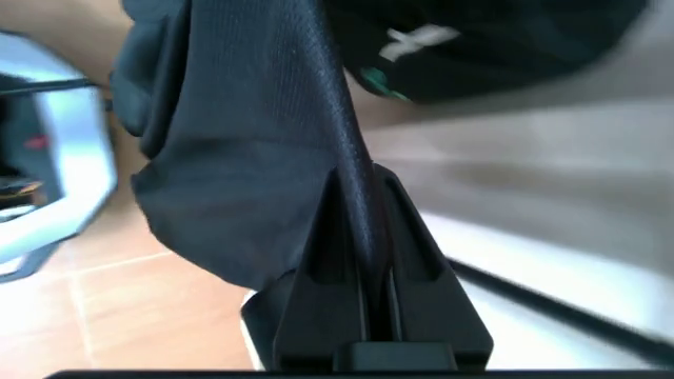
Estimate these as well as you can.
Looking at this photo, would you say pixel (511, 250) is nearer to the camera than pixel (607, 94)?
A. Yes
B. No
B.
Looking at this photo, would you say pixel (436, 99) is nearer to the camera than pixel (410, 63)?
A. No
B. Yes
A.
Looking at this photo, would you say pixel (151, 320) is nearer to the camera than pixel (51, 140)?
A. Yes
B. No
B.
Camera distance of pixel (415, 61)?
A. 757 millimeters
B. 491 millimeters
B.
